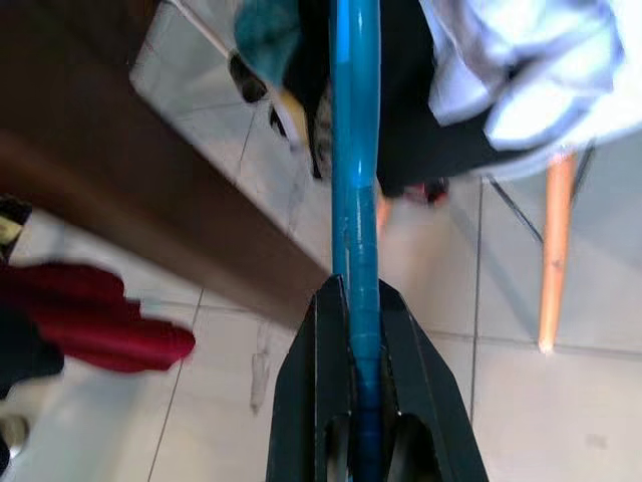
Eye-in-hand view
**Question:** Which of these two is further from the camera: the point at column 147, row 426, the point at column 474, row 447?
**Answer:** My answer is the point at column 147, row 426.

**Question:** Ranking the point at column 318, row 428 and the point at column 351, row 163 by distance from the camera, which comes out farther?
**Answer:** The more distant is the point at column 351, row 163.

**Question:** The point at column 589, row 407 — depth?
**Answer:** It's roughly 0.583 m from the lens.

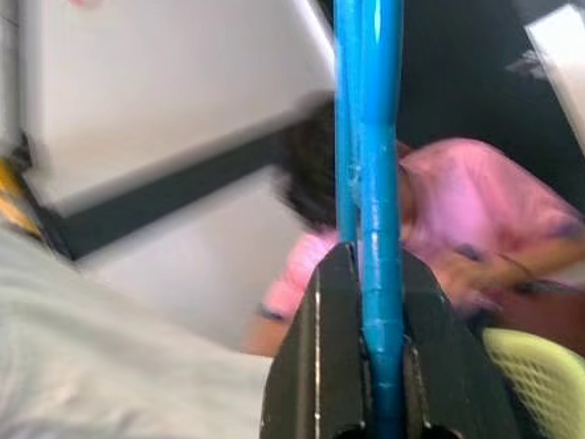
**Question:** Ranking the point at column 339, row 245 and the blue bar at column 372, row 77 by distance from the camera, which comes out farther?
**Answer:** The more distant is the point at column 339, row 245.

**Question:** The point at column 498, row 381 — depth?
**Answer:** It's roughly 0.073 m from the lens.

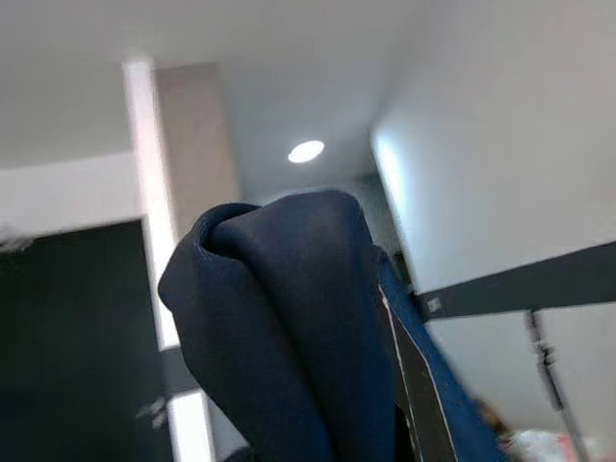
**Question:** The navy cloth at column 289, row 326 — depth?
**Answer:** It's roughly 0.063 m from the lens.

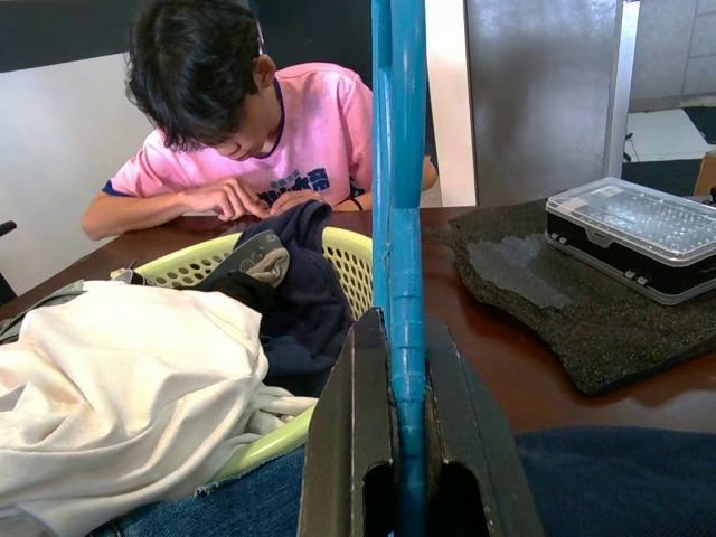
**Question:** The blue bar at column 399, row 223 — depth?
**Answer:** It's roughly 0.090 m from the lens.

